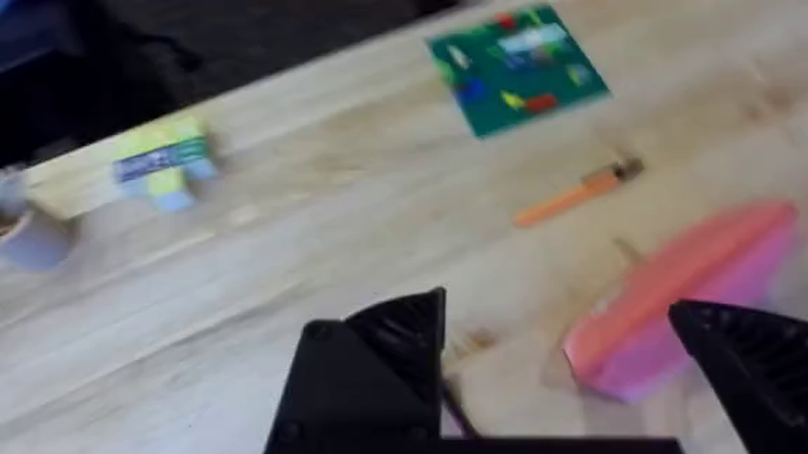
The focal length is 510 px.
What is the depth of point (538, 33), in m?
0.579
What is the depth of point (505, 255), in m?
0.483
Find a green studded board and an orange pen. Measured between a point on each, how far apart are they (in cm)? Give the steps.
Green studded board: at (520, 72), depth ≈ 55.9 cm
Orange pen: at (600, 182), depth ≈ 50.7 cm
Offset in the image plane ≈ 14.6 cm
Depth offset = 55.9 - 50.7 = 5.2 cm
Distance = sqrt(offset in the image plane^2 + depth offset^2) = sqrt(14.6^2 + 5.2^2) = 15.5 cm
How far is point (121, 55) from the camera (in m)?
1.247
